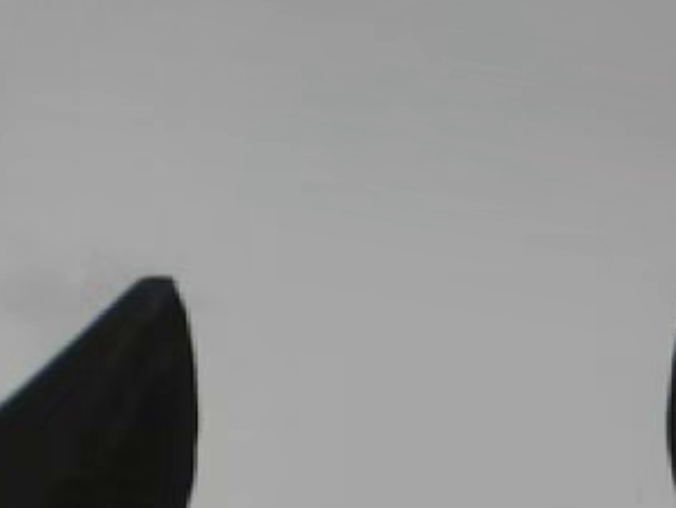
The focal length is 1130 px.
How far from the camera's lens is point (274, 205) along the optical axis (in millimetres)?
378

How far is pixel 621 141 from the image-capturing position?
15.48 inches

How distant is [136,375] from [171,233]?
0.896 ft

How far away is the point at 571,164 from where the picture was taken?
0.39 meters

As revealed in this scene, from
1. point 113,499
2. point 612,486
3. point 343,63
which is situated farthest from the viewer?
point 343,63

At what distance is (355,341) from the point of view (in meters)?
0.35

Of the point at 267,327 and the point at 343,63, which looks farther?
the point at 343,63

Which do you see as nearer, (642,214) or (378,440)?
(378,440)

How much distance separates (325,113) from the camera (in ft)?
1.30

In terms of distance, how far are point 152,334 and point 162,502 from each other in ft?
0.06

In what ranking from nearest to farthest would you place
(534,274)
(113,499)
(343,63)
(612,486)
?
(113,499)
(612,486)
(534,274)
(343,63)

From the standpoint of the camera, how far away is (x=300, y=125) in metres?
0.40

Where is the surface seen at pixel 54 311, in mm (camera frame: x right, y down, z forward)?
(-85, 17, 358)

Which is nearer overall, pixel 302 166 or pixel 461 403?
pixel 461 403

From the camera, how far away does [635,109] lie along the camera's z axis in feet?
1.31

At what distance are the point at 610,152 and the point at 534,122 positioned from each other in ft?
0.10

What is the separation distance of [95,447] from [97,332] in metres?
0.02

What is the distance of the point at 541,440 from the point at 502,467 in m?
0.01

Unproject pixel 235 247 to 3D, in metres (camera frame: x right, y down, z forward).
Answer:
(-0.033, -0.003, 0.369)

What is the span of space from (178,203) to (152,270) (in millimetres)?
26

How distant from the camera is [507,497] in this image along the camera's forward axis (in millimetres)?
329

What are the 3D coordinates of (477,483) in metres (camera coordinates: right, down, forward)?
(0.040, 0.066, 0.331)

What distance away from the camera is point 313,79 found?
0.41m
